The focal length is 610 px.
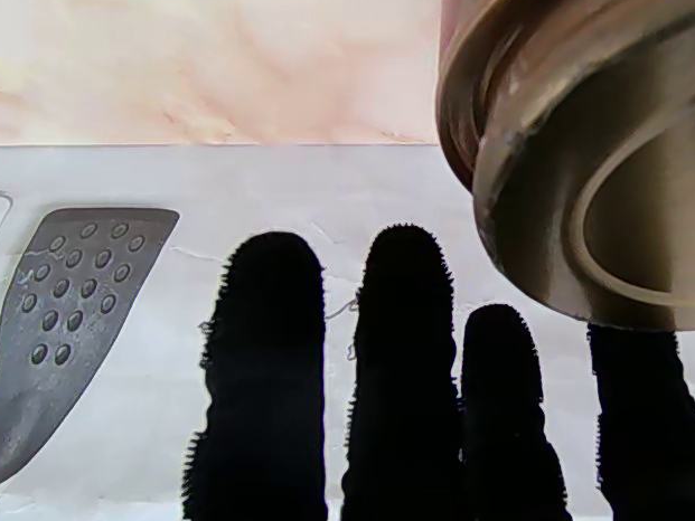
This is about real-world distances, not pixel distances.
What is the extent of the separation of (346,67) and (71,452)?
0.810 ft

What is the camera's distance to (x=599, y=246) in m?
0.093

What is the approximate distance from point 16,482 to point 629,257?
1.140 ft

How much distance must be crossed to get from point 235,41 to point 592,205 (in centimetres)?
29.1

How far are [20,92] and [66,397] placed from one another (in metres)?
0.177

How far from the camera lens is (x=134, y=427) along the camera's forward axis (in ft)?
1.155

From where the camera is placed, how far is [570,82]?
0.238ft

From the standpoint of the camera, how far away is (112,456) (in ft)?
1.135

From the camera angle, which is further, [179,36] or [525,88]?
[179,36]

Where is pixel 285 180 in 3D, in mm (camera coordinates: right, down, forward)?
(-36, -51, 414)

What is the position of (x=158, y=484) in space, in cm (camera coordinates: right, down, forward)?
(-9.1, 11.3, 33.5)

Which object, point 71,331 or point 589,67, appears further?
point 71,331

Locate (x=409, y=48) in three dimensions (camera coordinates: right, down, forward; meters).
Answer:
(0.034, -0.112, 0.327)

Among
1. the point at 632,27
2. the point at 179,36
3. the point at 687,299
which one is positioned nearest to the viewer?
the point at 632,27

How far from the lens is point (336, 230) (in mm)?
392

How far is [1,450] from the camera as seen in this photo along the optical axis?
0.362m

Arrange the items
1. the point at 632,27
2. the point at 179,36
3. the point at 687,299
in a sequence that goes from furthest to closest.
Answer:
the point at 179,36, the point at 687,299, the point at 632,27

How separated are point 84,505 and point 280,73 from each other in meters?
0.244

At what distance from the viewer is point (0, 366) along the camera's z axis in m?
0.388

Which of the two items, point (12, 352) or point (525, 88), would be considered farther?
point (12, 352)

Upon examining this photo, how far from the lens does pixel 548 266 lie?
0.098 metres

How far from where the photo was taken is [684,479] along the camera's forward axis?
3.90 inches

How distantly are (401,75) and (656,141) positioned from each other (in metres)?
0.285
